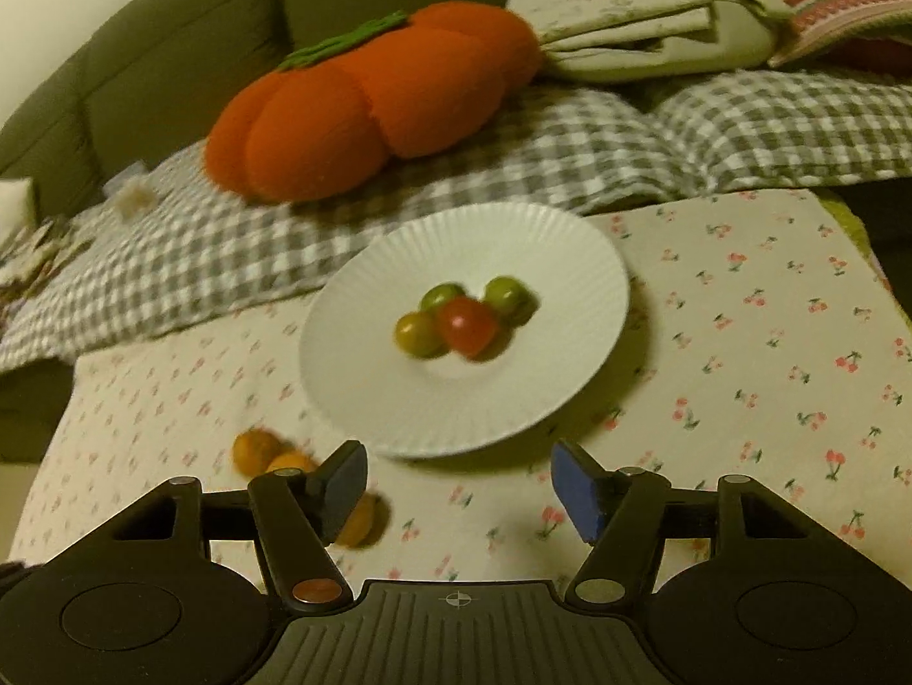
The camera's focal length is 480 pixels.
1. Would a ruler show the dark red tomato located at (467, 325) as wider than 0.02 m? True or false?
True
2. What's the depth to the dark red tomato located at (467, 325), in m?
0.294 m
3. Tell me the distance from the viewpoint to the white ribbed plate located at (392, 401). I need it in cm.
28.3 cm
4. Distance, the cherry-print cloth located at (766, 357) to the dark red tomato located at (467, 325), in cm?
18.4 cm
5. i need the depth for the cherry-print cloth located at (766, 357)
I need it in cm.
24.4 cm
